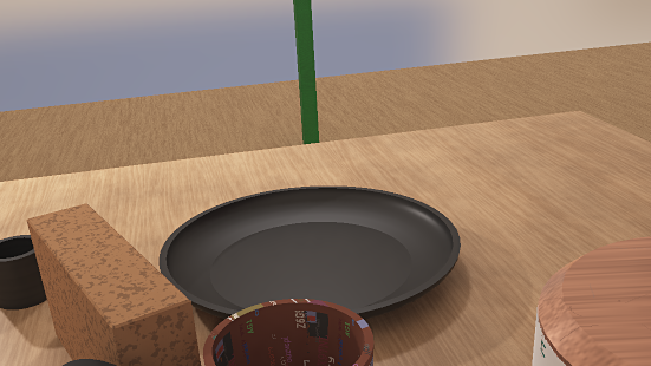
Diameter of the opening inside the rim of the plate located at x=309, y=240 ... 16.3 cm
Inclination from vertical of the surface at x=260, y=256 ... 90 deg
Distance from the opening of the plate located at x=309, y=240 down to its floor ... 1.5 cm
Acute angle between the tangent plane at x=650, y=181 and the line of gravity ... 90 deg
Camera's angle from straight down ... 69 deg
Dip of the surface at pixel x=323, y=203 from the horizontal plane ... 31 deg
